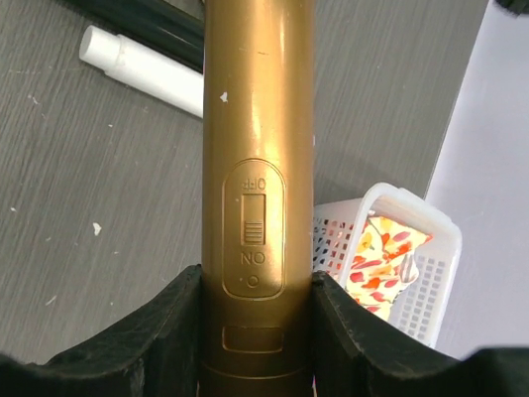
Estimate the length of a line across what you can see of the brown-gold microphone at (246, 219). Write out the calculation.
Physical span ≈ 3.1 cm
Opposite edges: (202, 219), (311, 219)
Apparent span = 311 − 202 = 109 px
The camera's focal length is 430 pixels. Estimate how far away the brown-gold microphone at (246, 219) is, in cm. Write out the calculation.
Distance = focal length × physical span / apparent span = 430 × 3.1 / 109 = 12.2 cm
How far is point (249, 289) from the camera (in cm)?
11.6
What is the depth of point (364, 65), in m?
0.541
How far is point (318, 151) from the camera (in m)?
0.512
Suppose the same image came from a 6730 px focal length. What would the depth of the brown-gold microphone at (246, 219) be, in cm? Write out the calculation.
Distance = focal length × physical span / apparent span = 6730 × 3.1 / 109 = 191.4 cm
